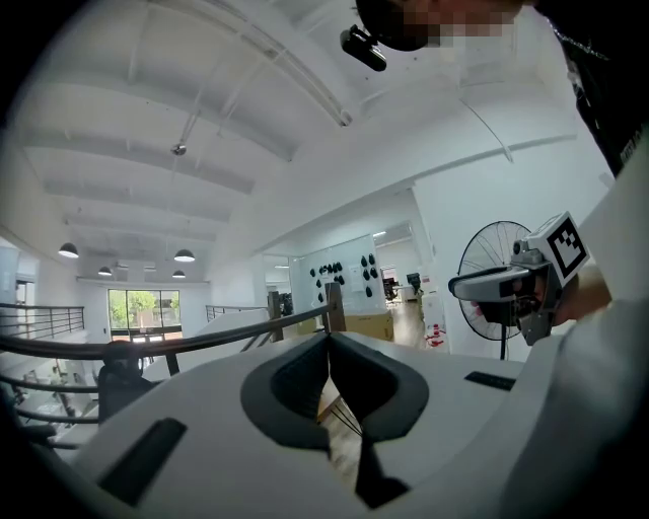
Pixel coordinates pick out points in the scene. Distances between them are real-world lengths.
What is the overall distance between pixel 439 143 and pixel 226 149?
308.3 centimetres

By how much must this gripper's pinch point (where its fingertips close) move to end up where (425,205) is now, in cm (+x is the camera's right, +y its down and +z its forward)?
(96.1, -57.5, 119.3)

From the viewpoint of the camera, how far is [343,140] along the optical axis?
1.814 m

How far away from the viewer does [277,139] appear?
209.7 centimetres

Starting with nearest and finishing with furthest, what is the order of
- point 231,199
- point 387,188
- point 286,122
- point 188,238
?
point 387,188
point 286,122
point 231,199
point 188,238

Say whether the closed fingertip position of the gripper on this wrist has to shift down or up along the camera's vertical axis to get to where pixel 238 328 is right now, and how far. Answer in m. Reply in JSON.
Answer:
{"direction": "down", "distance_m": 0.418}

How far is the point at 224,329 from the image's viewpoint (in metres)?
1.919

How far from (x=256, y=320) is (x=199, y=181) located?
3070mm

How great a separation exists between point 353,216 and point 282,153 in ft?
7.382

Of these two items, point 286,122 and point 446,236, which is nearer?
point 446,236

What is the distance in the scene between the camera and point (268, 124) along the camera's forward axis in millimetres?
1785

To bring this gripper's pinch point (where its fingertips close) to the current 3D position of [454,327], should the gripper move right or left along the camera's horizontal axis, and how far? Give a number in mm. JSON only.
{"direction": "right", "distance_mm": 1238}

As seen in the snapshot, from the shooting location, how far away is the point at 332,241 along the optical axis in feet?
13.617

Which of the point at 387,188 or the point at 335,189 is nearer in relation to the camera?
the point at 387,188

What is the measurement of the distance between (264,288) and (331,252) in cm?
196.2

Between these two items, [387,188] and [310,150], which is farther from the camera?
[310,150]

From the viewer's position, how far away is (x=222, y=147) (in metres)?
1.964

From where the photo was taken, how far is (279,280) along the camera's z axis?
5608 millimetres

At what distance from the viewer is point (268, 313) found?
8.581 ft

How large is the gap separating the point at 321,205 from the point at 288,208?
0.693 meters

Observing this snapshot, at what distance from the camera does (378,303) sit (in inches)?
130.56

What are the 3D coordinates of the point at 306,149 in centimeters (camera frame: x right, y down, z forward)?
(-32.4, -181.9, 222.9)

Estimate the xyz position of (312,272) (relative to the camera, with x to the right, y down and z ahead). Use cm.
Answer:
(-39.0, 40.4, 444.8)

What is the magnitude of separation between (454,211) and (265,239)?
278.5cm

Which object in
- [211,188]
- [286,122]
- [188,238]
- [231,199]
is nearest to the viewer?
[286,122]

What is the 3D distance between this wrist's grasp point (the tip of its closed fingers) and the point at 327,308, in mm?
1641

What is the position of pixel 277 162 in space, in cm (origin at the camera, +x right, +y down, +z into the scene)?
(-93.8, -184.6, 259.4)
